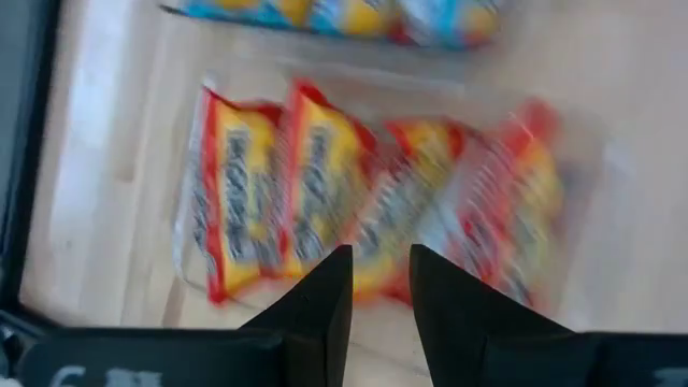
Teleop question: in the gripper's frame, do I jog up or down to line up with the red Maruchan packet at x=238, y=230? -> down
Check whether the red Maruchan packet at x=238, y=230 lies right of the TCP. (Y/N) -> N
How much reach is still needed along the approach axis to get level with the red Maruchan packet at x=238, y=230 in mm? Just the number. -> 118
